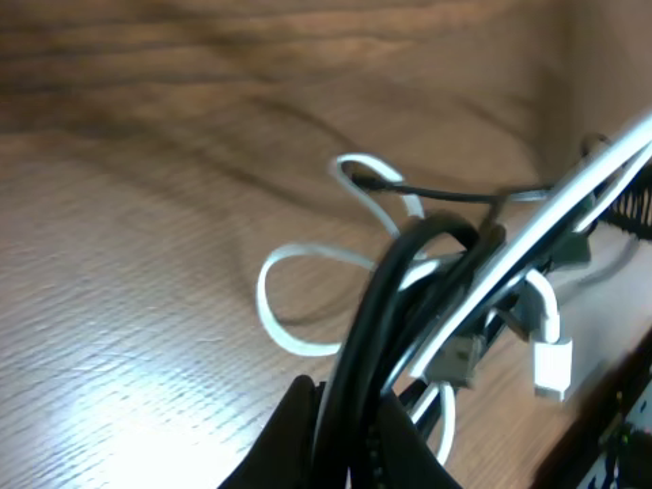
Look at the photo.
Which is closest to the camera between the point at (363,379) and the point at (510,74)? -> The point at (363,379).
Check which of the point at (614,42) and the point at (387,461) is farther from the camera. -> The point at (614,42).
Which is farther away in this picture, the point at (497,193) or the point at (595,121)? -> The point at (595,121).
